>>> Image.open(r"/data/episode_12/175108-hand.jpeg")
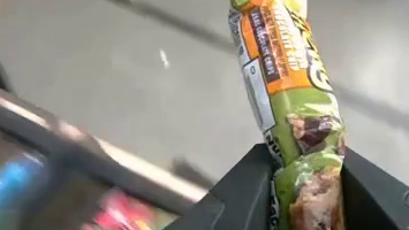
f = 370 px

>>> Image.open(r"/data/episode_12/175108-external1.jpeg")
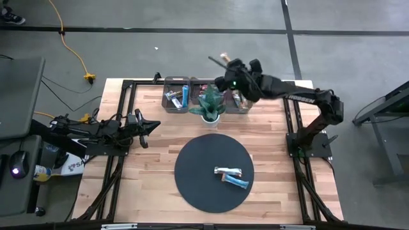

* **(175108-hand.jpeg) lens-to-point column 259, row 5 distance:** 9.7 centimeters
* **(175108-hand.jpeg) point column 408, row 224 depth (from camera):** 5.7 centimeters
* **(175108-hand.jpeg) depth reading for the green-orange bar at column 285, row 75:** 8.9 centimeters
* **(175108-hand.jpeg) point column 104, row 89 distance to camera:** 168.8 centimeters
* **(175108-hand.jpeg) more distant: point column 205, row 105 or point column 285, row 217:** point column 205, row 105
